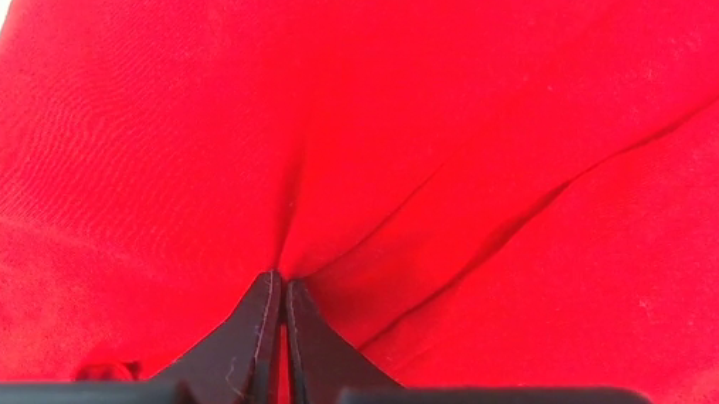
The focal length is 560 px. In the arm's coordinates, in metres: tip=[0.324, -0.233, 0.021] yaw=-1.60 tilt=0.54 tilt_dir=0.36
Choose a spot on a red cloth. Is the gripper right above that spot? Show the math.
Red cloth: at (446, 99)
Where the gripper would land: (280, 289)
Error right in the image ≈ 0.037 m
Error up in the image ≈ 0.052 m
Image right, in the arm's axes = (cos(yaw), sin(yaw)) = (cos(-1.60), sin(-1.60)) = (-0.029, -1.000)
Image up, in the arm's axes = (-sin(yaw), cos(yaw)) = (1.000, -0.029)
Move = error right * image right + error up * image up = 0.037 * (-0.029, -1.000) + 0.052 * (1.000, -0.029) = (0.051, -0.039) m
Goal = tip + move = (0.324, -0.233) + (0.051, -0.039) = (0.375, -0.272) m
Length of the move = sqrt(0.051^2 + (-0.039)^2) = 0.064 m
Lined up (within 0.02 m)? 0.064 >= 0.02, so no
